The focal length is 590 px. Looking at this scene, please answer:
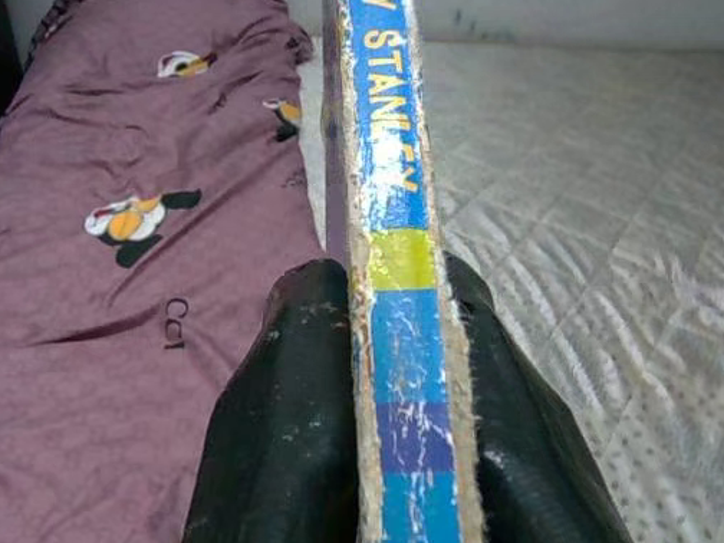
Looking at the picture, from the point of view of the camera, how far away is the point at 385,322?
0.063 meters

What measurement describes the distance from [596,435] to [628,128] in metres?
0.706

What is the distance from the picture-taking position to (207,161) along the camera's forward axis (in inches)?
29.44

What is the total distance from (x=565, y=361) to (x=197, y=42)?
79.6 centimetres

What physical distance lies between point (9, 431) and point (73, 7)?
34.21 inches

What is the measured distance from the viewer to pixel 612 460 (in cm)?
50.9

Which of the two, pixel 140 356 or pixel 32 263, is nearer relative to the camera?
pixel 140 356

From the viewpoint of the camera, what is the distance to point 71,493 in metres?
0.412

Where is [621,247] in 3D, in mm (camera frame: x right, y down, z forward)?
(327, -30, 752)

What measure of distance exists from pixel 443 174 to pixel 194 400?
1.661ft

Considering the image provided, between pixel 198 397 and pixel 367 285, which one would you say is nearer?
pixel 367 285

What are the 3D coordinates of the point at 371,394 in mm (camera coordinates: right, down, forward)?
(1, 13, 61)

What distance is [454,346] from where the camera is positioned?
0.063 meters

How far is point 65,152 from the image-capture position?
2.423 feet

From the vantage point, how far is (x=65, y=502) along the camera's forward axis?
0.407 metres

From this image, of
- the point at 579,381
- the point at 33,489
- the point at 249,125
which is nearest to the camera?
the point at 33,489

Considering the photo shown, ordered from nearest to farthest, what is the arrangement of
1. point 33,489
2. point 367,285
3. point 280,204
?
point 367,285
point 33,489
point 280,204

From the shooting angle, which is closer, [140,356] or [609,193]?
[140,356]

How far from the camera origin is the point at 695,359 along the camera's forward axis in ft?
2.014

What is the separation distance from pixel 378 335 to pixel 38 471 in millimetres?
452

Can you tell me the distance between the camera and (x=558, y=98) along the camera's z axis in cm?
112.0

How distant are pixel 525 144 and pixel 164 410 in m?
0.710

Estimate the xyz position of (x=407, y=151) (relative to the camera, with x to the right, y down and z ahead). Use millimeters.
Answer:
(5, -15, 71)
